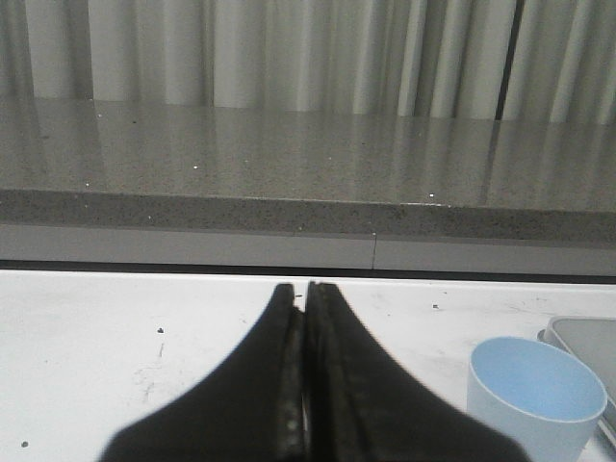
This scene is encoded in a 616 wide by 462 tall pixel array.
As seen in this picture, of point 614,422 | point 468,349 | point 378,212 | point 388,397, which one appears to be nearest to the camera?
point 388,397

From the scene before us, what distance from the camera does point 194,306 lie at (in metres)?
0.484

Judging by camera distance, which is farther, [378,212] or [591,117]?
[591,117]

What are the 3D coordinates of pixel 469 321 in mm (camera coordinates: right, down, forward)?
(163, 114, 483)

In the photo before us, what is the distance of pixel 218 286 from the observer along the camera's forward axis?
52.3cm

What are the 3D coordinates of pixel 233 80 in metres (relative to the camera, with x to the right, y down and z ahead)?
(-0.171, -0.294, 1.075)

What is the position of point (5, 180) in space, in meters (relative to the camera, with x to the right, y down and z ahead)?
(-0.339, -0.033, 0.532)

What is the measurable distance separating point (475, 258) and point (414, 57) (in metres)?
0.659

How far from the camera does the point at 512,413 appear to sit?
266mm

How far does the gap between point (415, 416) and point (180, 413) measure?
32 millimetres

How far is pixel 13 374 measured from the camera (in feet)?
1.238

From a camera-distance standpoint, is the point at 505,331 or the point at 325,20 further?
the point at 325,20

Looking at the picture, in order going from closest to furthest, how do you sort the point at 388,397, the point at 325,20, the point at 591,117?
the point at 388,397, the point at 325,20, the point at 591,117

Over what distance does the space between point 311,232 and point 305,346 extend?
16.92 inches

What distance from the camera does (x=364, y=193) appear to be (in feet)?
1.813

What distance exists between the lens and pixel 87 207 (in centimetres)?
51.9

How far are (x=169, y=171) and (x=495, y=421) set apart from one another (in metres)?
0.460

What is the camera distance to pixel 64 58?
1.074m

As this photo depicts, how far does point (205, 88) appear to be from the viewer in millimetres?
1127

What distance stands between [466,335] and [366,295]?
0.111m

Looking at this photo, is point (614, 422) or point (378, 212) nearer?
point (614, 422)

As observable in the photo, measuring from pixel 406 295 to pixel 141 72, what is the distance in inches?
34.27

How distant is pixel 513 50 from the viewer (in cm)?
109.9
